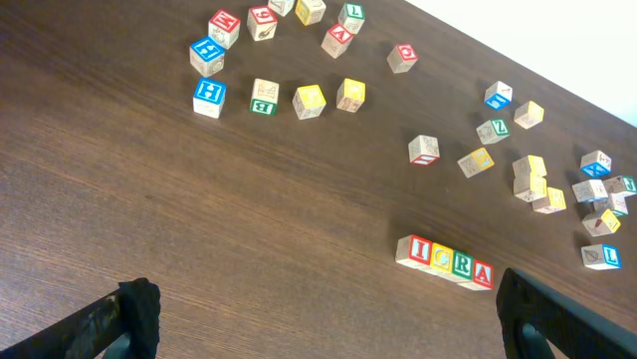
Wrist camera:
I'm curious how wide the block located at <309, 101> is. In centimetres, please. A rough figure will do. 4 centimetres
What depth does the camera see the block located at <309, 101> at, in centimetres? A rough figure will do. 41 centimetres
